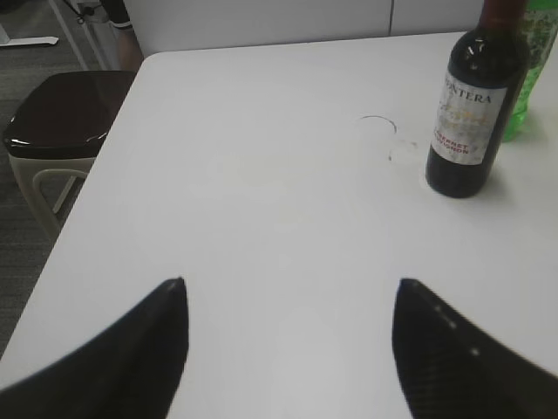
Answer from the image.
Is it a move to the right to line the TCP up with the bottle at (489, 58)? True or false?
Answer: true
If the hand keeps moving straight where it points, how far until the fingertips are level with the bottle at (489, 58) (centimetres)? No need to be exact.
Answer: 24 cm
in my own camera frame should I move up or down so I'm pointing straight at the bottle at (489, 58)
Answer: up
